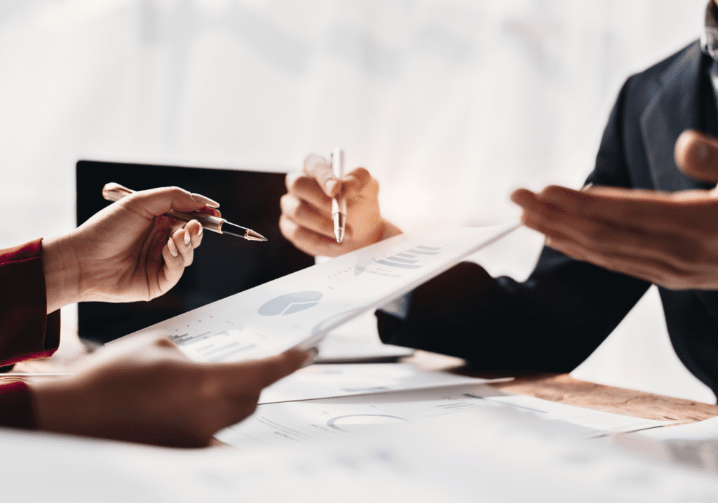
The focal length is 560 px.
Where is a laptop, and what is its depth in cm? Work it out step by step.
Position in the image: (213, 253)
Edges: (80, 304), (278, 218)
Apparent span = sqrt((278 - 80)**2 + (304 - 218)**2) = 216 px
Actual span ~ 22.3 cm
Depth = focal length * actual span / apparent span = 560 * 22.3 / 216 = 57.8 cm
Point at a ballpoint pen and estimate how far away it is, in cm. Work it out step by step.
Position in the image: (198, 216)
Edges: (102, 189), (266, 239)
Apparent span = sqrt((266 - 102)**2 + (239 - 189)**2) = 171 px
Actual span ~ 14.1 cm
Depth = focal length * actual span / apparent span = 560 * 14.1 / 171 = 46.2 cm
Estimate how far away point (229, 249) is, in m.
0.58
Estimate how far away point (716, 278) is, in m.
0.29
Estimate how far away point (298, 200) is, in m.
0.53
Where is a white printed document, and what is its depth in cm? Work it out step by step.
Position in the image: (409, 409)
Edges: (218, 434), (667, 423)
Apparent span = sqrt((667 - 218)**2 + (434 - 423)**2) = 449 px
Actual span ~ 26.7 cm
Depth = focal length * actual span / apparent span = 560 * 26.7 / 449 = 33.3 cm
